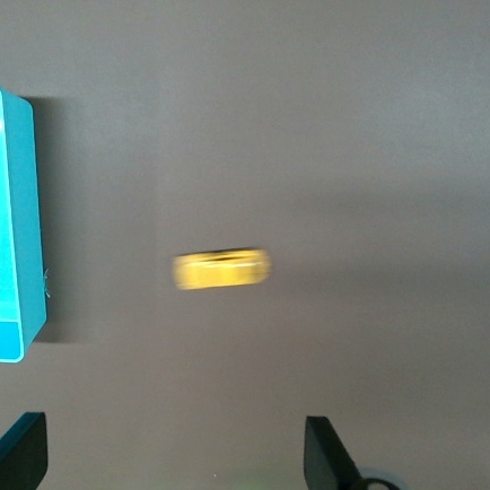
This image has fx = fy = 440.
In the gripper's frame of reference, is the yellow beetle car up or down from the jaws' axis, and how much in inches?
1.2 inches up
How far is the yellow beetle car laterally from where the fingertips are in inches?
1.4 inches to the right
